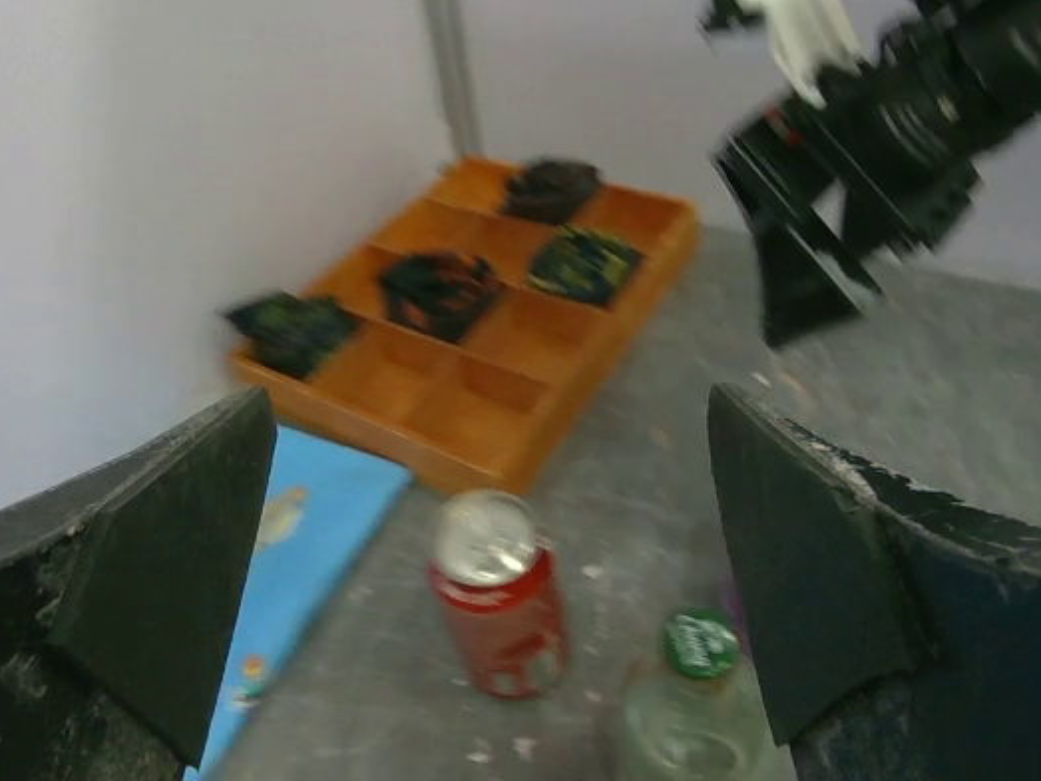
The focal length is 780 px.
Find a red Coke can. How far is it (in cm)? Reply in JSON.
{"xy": [494, 580], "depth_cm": 36.5}
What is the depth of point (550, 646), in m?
0.407
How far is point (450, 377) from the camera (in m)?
0.589
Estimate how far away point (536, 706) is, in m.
0.427
